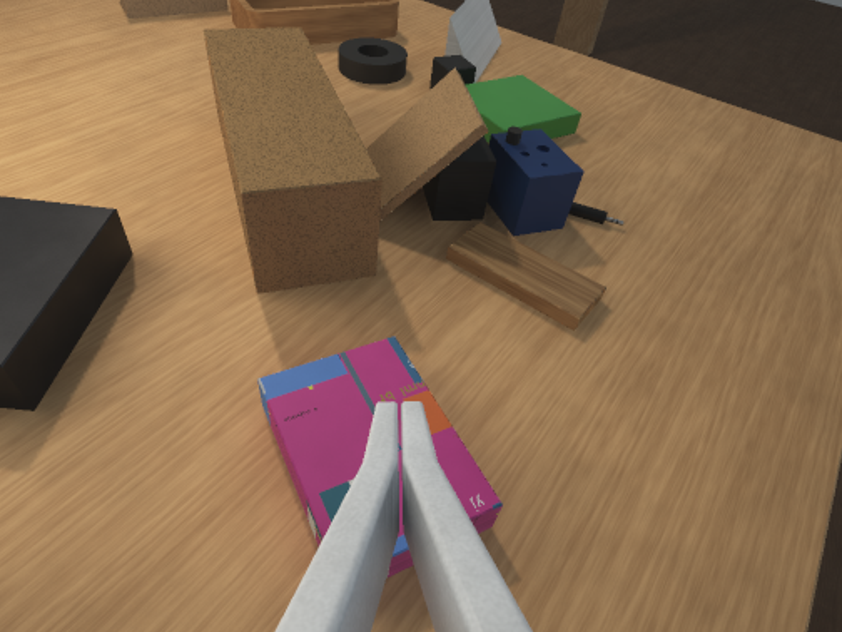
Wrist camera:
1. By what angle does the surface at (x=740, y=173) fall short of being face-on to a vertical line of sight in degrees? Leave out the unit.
0
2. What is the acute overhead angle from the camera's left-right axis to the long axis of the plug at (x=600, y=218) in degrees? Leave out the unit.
21
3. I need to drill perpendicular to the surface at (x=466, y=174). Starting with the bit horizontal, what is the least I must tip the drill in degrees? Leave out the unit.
0
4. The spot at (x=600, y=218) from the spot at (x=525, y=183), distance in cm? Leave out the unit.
8.2
